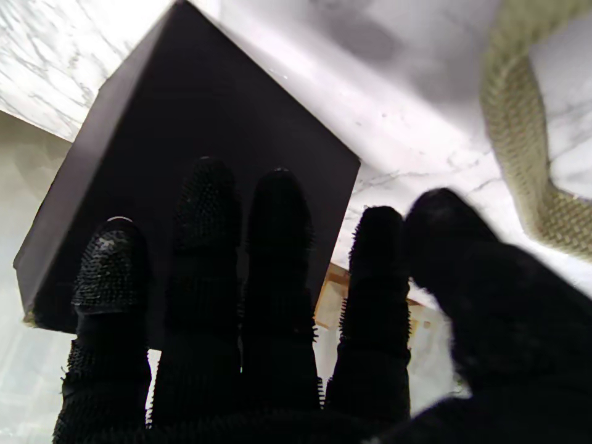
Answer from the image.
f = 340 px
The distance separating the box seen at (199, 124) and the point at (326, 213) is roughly 94 millimeters.
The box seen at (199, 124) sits 150 millimeters from the camera.
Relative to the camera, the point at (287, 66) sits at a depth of 165 millimeters.
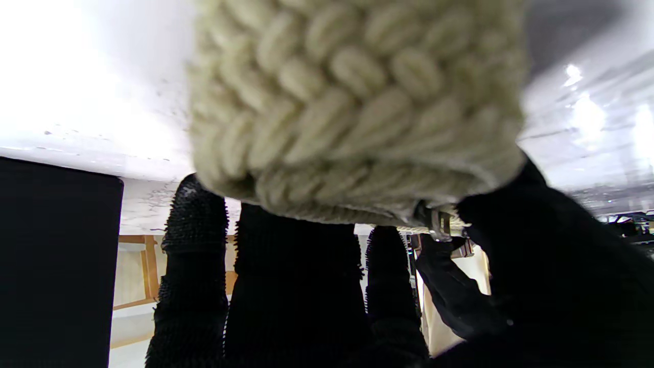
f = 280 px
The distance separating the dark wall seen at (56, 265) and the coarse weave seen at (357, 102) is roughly 142 millimeters.
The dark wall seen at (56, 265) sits 115 millimeters from the camera.
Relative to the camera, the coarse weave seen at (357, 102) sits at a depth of 48 millimeters.
